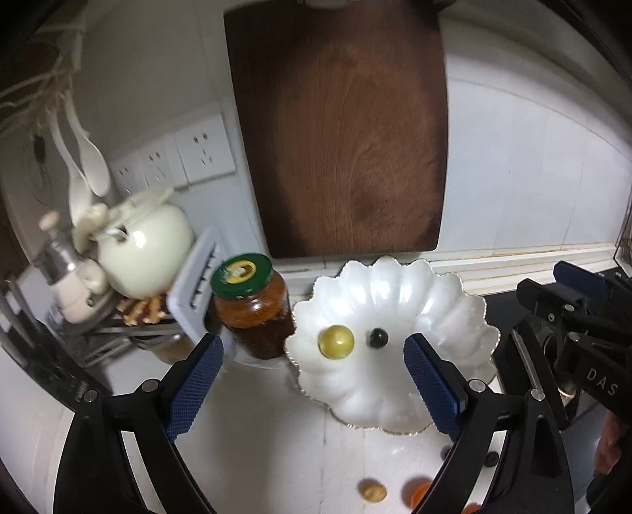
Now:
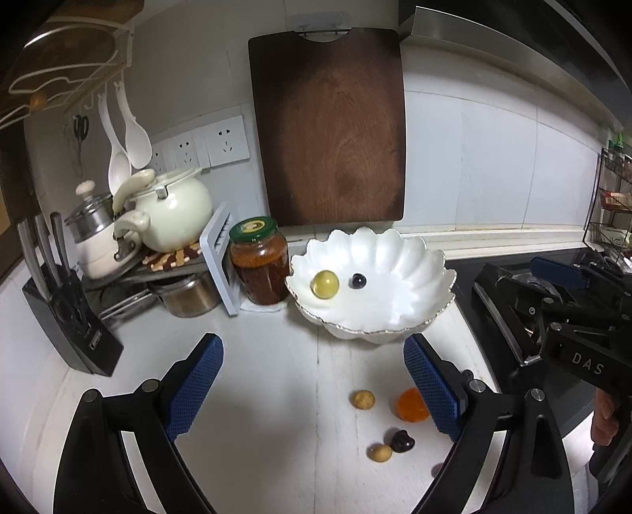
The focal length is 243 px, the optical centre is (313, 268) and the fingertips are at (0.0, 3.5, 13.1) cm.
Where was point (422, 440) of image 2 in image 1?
out of view
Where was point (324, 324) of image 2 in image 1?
[330, 402]
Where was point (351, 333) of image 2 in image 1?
[364, 415]
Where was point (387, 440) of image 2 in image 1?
out of view
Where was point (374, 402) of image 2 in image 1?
[385, 496]
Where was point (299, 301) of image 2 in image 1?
[301, 372]
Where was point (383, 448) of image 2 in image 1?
out of view
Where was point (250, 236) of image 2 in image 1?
[235, 291]
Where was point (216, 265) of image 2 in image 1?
[193, 328]
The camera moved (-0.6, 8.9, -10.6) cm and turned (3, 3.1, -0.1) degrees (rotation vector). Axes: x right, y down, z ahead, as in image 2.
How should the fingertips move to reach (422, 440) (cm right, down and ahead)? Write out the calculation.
Match in image 1: out of view, so can't triangulate
Estimated depth ≈ 21.6 cm
Right of the camera ≈ 13.2 cm
Down from the camera ≈ 20.7 cm
Offset = (right, down, depth) − fingertips = (13.2, 20.7, 21.6) − (0.0, 3.5, 13.1) = (13.2, 17.2, 8.5) cm
Between the fingers? no
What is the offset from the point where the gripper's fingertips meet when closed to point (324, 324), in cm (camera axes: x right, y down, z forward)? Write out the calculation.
Match in image 1: (330, 402)
Lens distortion: too large to triangulate
Estimated depth ≈ 32.2 cm
Right of the camera ≈ 1.5 cm
Down from the camera ≈ 7.6 cm
Offset = (right, down, depth) − fingertips = (1.5, 7.6, 32.2) − (0.0, 3.5, 13.1) = (1.5, 4.1, 19.1) cm
Between the fingers? no
